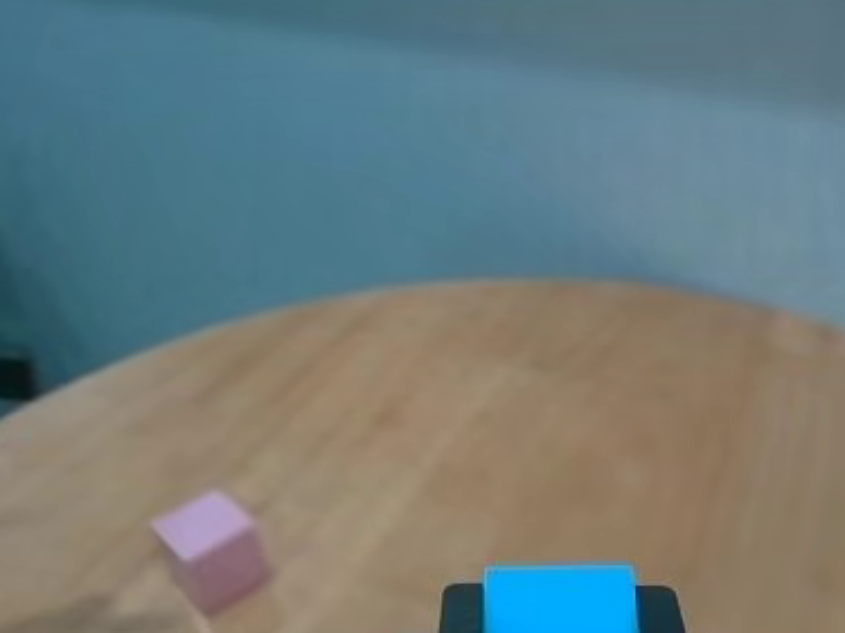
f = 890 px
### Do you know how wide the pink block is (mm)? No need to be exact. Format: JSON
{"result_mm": 36}

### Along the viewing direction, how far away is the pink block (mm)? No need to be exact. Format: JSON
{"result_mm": 339}

